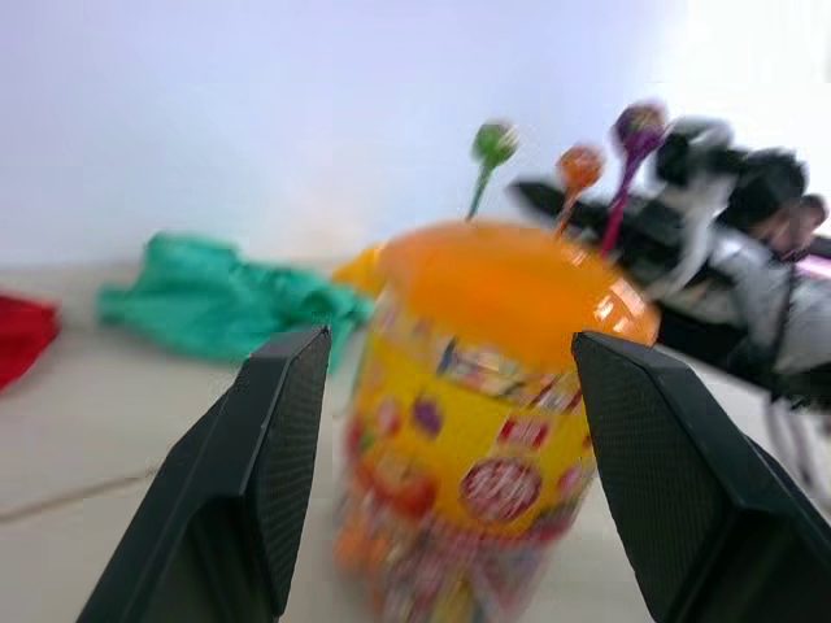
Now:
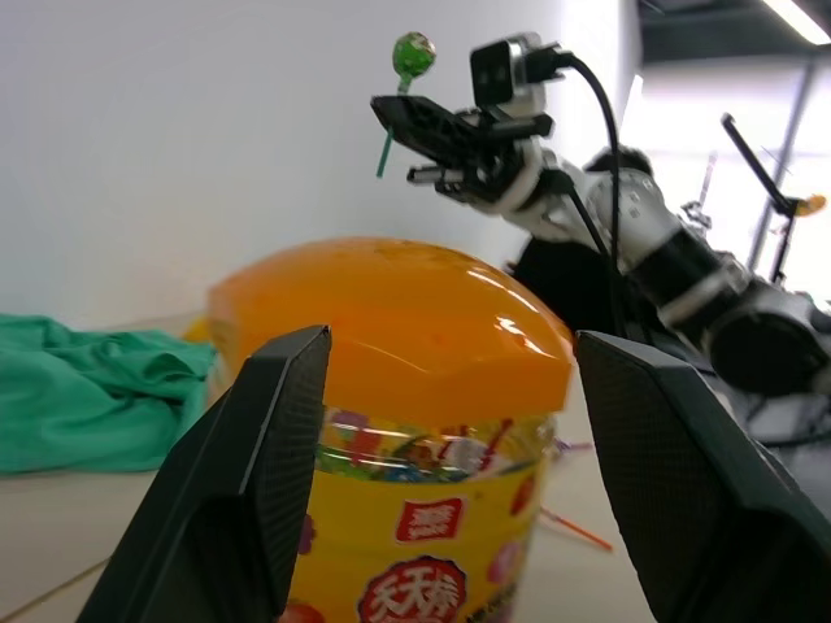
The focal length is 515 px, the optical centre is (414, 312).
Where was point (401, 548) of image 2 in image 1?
[499, 450]
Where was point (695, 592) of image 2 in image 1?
on the gripper
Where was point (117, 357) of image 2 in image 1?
[282, 288]
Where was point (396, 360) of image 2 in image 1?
[520, 317]
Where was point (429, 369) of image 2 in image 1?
[542, 328]
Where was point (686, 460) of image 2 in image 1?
on the gripper
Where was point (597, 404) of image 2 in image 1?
on the gripper
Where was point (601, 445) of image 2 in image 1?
on the gripper
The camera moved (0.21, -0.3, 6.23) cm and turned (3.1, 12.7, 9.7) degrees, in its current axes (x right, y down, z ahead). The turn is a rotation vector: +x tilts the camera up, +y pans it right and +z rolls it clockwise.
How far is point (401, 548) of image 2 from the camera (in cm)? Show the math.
Match in image 1: (499, 450)
Lens distortion: small
Corrected for the turn = (499, 450) rotated by (-3.1, -12.7, -9.7) degrees = (409, 471)
Parallax in y = 471 - 548 = -77 px
Pixels from centre = 471 - 312 = 159 px
Depth = (focal length · move down - pixels from centre · move ahead) / parallax = (515 · (-0.3) - 159 · 6.23) / (-77) = (-154.5 - 990.57) / (-77) = -1145.07 / (-77) = 14.9 cm
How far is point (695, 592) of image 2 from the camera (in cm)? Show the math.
Match in image 1: it moves with the camera, so can't triangulate
Depth ≈ 6.4 cm
